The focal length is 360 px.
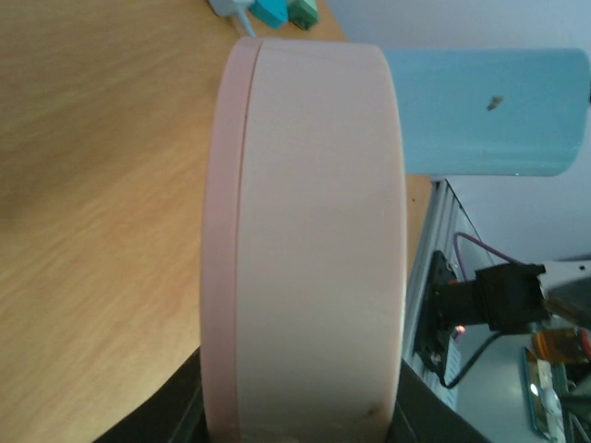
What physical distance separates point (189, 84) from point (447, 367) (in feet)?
1.61

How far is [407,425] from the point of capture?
56mm

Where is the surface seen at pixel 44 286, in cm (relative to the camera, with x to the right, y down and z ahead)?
(-13.9, 3.8, 20.1)

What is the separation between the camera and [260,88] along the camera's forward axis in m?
0.06

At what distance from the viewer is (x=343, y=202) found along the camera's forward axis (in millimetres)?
57

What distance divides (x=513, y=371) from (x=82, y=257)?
0.79 meters

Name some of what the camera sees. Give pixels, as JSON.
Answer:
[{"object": "blue plug", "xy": [270, 10]}]

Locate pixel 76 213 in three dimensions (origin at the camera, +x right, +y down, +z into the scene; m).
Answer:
(-0.135, -0.003, 0.223)

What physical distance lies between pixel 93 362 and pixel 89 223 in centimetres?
8.3

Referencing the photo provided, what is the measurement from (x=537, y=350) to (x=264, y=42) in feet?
3.32

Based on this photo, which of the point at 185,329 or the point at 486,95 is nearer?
the point at 486,95

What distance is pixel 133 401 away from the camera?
8.49 inches

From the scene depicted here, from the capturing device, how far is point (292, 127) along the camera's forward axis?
60mm

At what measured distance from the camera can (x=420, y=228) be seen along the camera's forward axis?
597 millimetres

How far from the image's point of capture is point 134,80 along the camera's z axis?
11.07 inches

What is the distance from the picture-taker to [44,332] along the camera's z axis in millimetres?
195

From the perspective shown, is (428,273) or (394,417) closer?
(394,417)

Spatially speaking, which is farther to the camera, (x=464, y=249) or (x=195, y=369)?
(x=464, y=249)
